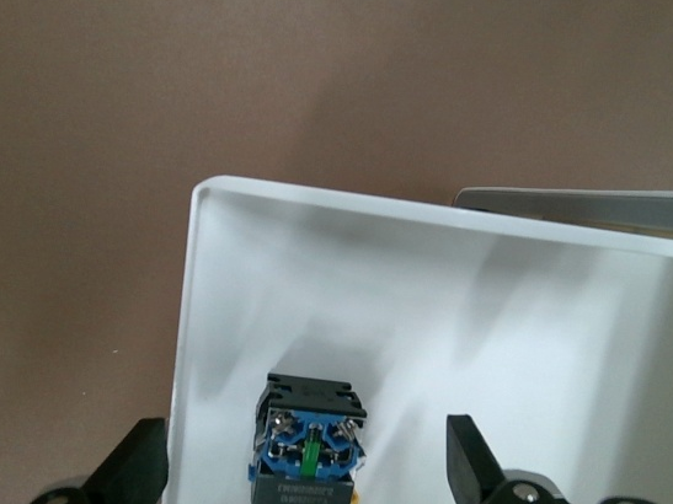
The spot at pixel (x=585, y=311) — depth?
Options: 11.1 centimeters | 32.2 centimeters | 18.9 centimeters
18.9 centimeters
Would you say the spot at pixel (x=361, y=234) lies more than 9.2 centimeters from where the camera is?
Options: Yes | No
Yes
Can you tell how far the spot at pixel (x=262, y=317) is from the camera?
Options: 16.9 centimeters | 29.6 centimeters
16.9 centimeters
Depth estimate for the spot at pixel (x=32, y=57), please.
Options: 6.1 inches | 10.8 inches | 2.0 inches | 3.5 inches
10.8 inches
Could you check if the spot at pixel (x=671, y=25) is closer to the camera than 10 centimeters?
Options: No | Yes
No
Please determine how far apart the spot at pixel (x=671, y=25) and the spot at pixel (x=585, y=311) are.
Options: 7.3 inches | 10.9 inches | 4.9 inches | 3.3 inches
10.9 inches
